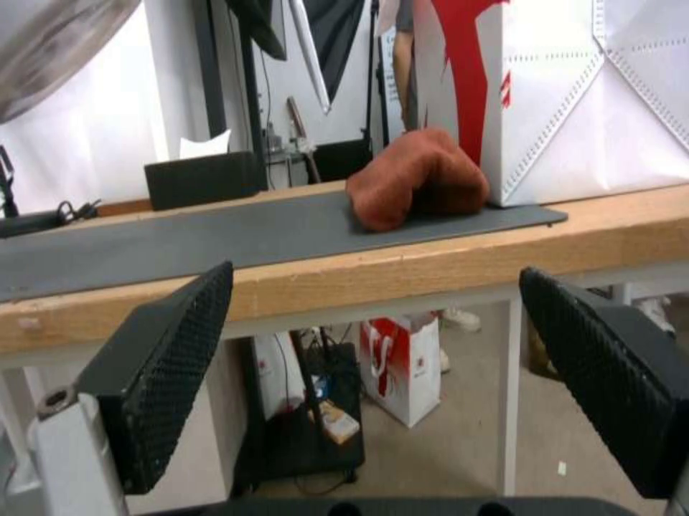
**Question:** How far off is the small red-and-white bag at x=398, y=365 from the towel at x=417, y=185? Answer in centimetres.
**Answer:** approximately 105.9 cm

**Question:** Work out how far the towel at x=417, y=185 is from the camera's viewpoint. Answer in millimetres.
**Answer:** approximately 329 mm

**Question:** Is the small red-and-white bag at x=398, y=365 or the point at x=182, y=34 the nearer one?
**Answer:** the point at x=182, y=34

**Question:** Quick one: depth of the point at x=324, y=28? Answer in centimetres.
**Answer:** approximately 124.4 cm

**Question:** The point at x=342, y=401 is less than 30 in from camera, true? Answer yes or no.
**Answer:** no

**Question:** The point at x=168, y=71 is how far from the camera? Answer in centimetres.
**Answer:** approximately 89.6 cm

